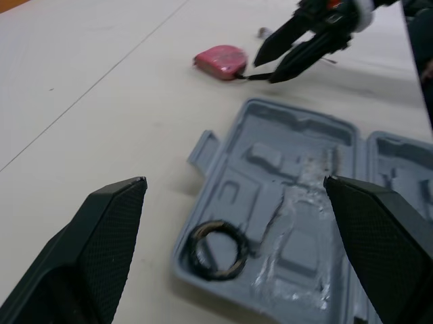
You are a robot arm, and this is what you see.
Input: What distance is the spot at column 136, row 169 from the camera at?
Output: The spot at column 136, row 169 sits about 260 mm away.
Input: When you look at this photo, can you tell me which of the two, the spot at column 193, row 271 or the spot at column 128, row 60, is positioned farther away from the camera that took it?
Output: The spot at column 128, row 60 is farther.
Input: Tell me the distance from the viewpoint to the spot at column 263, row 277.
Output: Roughly 186 mm.
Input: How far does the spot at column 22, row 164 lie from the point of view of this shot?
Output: It's 268 mm away.
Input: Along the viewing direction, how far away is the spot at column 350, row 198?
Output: Its depth is about 84 mm.
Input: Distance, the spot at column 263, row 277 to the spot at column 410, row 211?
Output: roughly 139 mm
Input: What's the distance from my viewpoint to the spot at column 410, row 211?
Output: It's about 66 mm away.
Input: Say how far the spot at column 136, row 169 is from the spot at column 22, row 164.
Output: Somewhere around 117 mm.
